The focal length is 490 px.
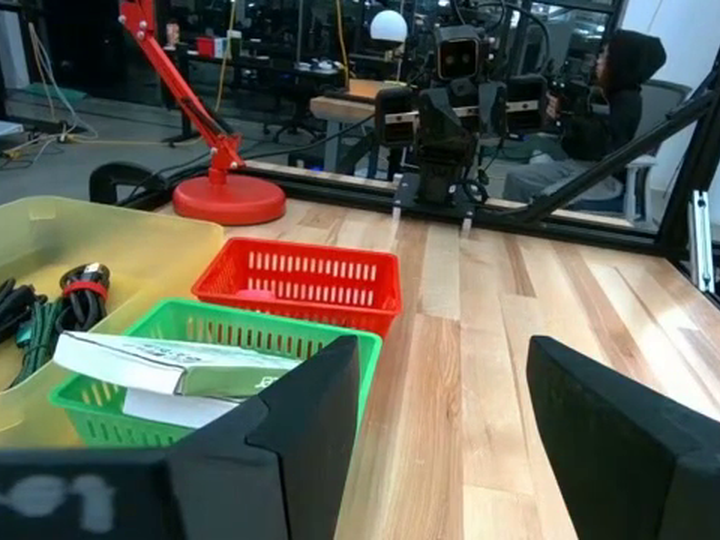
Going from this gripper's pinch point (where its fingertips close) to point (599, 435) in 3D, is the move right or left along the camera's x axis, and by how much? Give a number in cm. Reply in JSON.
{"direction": "right", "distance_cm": 1.7}

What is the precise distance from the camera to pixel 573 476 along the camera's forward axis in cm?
8.1

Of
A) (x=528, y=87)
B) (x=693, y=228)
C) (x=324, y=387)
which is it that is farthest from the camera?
(x=693, y=228)

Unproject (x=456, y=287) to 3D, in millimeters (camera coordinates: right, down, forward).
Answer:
(107, 19, 530)

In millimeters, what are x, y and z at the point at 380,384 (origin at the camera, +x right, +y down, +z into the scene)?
(16, 87, 366)

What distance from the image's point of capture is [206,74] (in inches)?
148.66

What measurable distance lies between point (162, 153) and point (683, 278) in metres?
3.495

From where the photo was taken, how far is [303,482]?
6.7 centimetres

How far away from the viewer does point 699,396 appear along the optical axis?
383mm

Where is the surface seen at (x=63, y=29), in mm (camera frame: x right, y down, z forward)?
(-2270, -1854, 3955)

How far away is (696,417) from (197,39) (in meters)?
4.107

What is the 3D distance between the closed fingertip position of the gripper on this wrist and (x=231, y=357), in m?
0.171

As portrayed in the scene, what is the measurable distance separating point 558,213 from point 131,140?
11.929 ft

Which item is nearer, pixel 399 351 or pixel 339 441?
pixel 339 441

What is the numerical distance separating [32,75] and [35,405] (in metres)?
4.767

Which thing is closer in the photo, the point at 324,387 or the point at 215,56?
the point at 324,387

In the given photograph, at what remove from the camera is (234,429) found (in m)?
0.067

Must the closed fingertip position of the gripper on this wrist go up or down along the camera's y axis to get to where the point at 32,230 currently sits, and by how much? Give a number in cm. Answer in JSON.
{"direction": "up", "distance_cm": 5.6}

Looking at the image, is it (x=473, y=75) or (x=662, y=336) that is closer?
(x=662, y=336)

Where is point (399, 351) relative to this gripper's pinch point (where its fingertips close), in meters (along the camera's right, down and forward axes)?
(0.014, 0.048, 0.300)

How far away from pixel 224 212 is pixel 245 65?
341.0cm

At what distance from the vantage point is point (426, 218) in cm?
72.9

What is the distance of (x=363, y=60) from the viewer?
8.656ft

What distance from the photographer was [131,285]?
1.525ft

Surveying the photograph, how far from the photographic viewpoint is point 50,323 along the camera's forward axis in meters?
0.364

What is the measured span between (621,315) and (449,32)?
36.0cm

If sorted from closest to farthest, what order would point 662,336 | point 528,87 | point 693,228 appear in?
point 662,336, point 528,87, point 693,228
